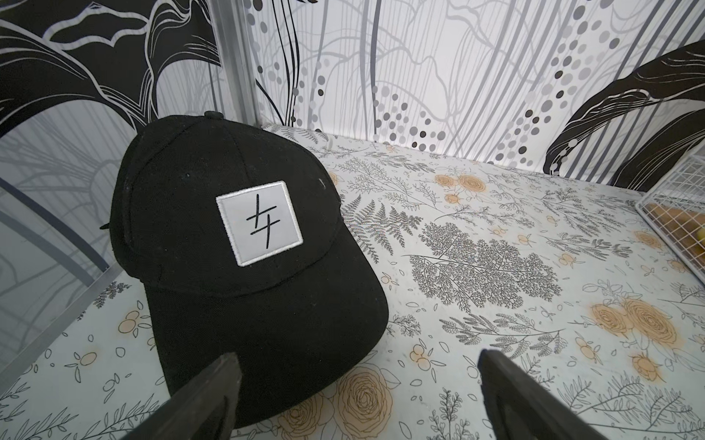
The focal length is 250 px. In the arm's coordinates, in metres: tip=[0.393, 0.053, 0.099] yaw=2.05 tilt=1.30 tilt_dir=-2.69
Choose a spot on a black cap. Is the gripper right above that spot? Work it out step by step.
Black cap: at (258, 278)
Spot straight below the gripper: (340, 421)
Offset right in the picture ≈ -0.065 m
Offset up in the picture ≈ 0.070 m
Picture right, in the arm's axes = (cos(yaw), sin(yaw)) = (cos(2.05), sin(2.05)) = (-0.461, 0.887)
Picture up, in the arm's axes = (-sin(yaw), cos(yaw)) = (-0.887, -0.461)
Move = offset right * picture right + offset up * picture up = -0.065 * (-0.461, 0.887) + 0.070 * (-0.887, -0.461) = (-0.032, -0.090) m
Goal = tip + move = (0.393, 0.053) + (-0.032, -0.090) = (0.361, -0.037) m
Length of the move = sqrt((-0.032)^2 + (-0.090)^2) = 0.096 m
Lined up (within 0.02 m)? 0.096 >= 0.02, so no
